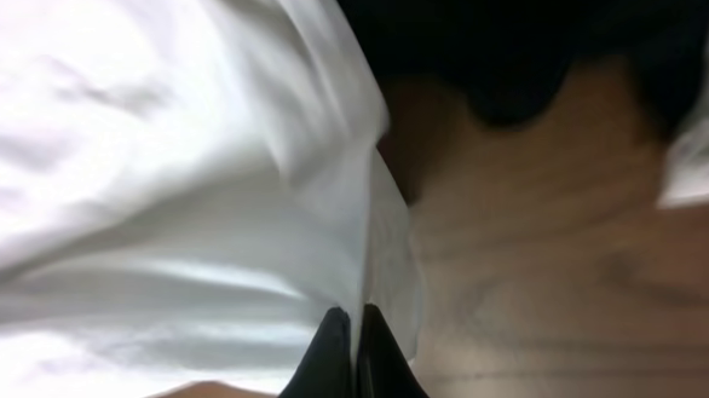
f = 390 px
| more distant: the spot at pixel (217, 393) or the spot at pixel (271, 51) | spot at pixel (217, 393) |
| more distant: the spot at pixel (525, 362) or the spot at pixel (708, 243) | spot at pixel (525, 362) |
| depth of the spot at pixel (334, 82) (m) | 0.179 |
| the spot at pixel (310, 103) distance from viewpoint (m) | 0.182 |
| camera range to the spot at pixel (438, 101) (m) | 0.182 |
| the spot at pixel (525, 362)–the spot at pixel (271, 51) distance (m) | 0.200 |
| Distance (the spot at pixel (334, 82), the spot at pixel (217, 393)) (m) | 0.203 |
